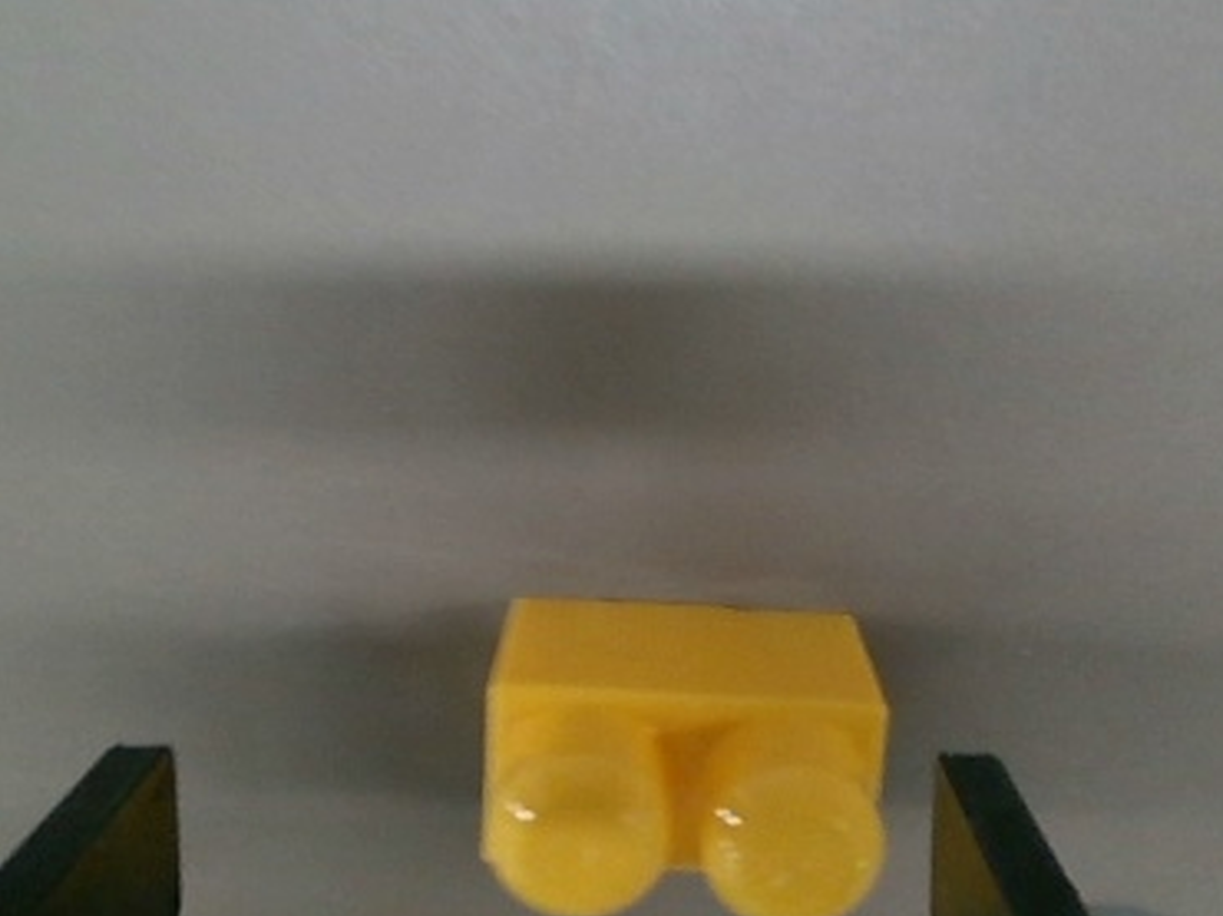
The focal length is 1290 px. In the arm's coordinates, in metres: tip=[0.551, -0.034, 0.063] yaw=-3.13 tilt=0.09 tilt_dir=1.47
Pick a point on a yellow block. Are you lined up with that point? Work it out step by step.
Yellow block: at (682, 762)
Spot straight below the gripper: (589, 564)
Offset right in the image ~ 0.016 m
Offset up in the image ~ -0.019 m
Image right, in the arm's axes = (cos(yaw), sin(yaw)) = (cos(-3.13), sin(-3.13)) = (-1.000, -0.012)
Image up, in the arm's axes = (-sin(yaw), cos(yaw)) = (0.012, -1.000)
Move = offset right * image right + offset up * image up = 0.016 * (-1.000, -0.012) + (-0.019) * (0.012, -1.000) = (-0.016, 0.019) m
Target = tip + move = (0.551, -0.034) + (-0.016, 0.019) = (0.535, -0.015) m
Length of the move = sqrt((-0.016)**2 + 0.019**2) = 0.025 m
Lined up (within 0.02 m)? 0.025 >= 0.02, so no
